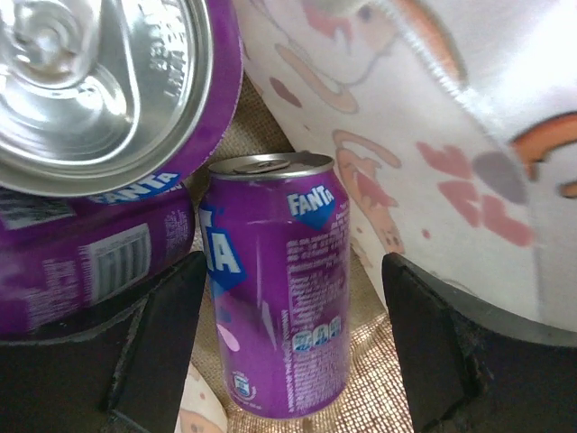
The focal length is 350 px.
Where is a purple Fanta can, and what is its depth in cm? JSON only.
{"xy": [280, 299], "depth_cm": 12.8}
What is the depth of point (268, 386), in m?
0.140
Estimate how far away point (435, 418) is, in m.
0.094
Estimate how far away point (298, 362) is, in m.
0.137
